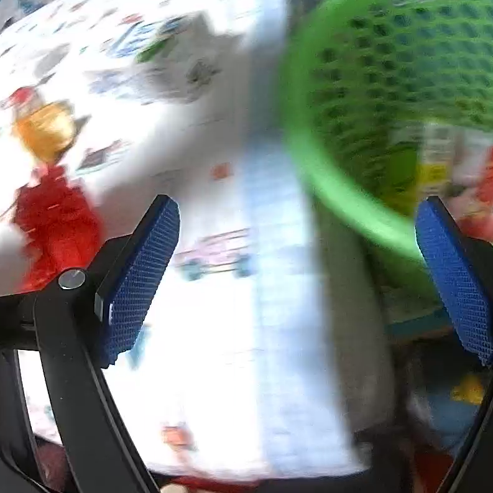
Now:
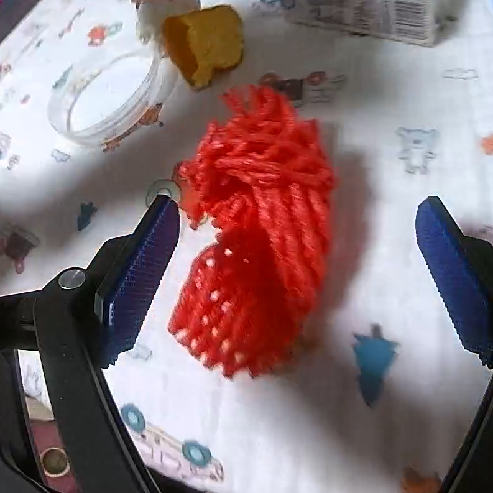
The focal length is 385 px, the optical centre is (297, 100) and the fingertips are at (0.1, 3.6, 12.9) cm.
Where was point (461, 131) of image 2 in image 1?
[199, 166]
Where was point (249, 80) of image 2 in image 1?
[74, 156]
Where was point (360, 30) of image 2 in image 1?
[147, 99]
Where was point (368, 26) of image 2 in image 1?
[150, 95]
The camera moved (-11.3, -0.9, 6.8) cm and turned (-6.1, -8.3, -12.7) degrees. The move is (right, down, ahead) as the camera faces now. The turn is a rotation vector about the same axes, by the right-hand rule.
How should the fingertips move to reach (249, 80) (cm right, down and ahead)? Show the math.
In image 1: (74, 156)
Lens distortion: too large to triangulate
Estimated depth ≈ 23.7 cm
Right of the camera = (x - centre x) × depth / focal length = (249 - 297) × 23.7 / 385 = -3.0 cm
Down from the camera = (y - centre y) × depth / focal length = (80 - 100) × 23.7 / 385 = -1.2 cm
From the fingertips = (right, down, depth) - fingertips = (-3.0, -1.2, 23.7) - (0.1, 3.6, 12.9) = (-3.1, -4.8, 10.8) cm
Would the fingertips close on that exact spot? no
